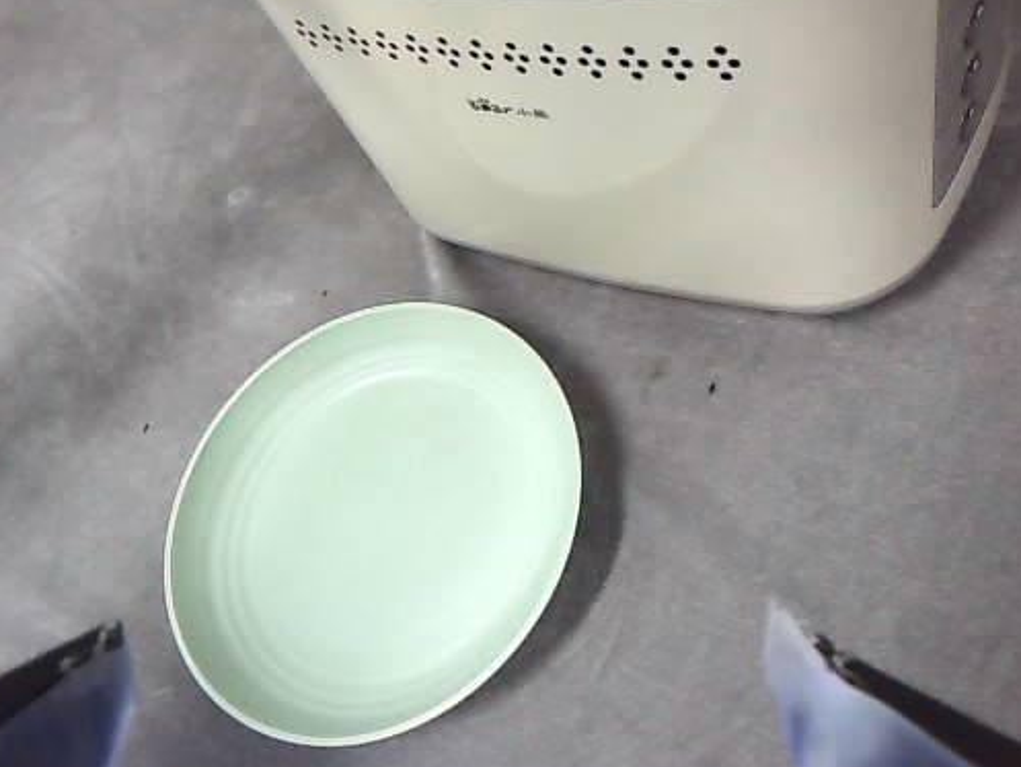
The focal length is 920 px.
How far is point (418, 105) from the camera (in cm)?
34.1
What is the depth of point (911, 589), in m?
0.32
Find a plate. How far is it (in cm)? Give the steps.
Pixel: (374, 517)
Edges: (233, 717), (513, 331)
Size in the image = √((513 - 233)² + (717 - 331)²) = 477 px
True size ≈ 19.8 cm
Distance = focal length · true size / size in the image = 920 · 19.8 / 477 = 38.2 cm
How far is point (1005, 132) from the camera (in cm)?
37.2
